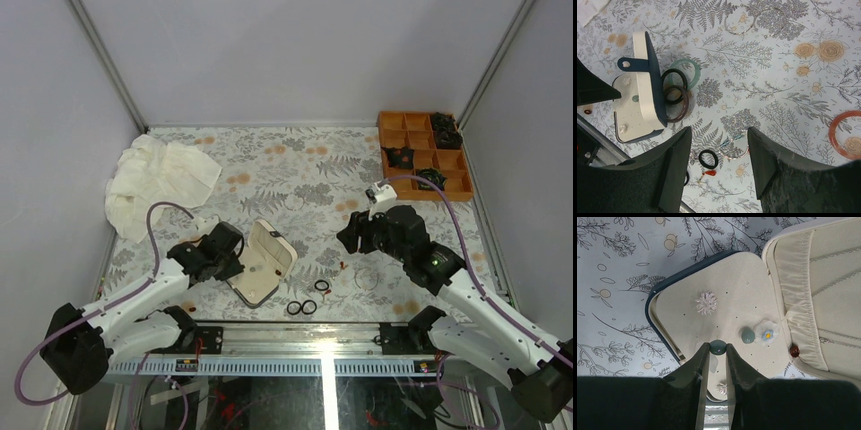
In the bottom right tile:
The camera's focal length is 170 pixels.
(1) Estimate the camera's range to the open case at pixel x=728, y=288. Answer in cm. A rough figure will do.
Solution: Close to 15 cm.
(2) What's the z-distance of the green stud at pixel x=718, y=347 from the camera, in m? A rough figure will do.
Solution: 0.14 m from the camera.
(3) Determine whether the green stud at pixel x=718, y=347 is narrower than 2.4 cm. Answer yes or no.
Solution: Yes
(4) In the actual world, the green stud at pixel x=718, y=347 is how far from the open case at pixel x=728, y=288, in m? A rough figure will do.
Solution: Around 0.05 m.
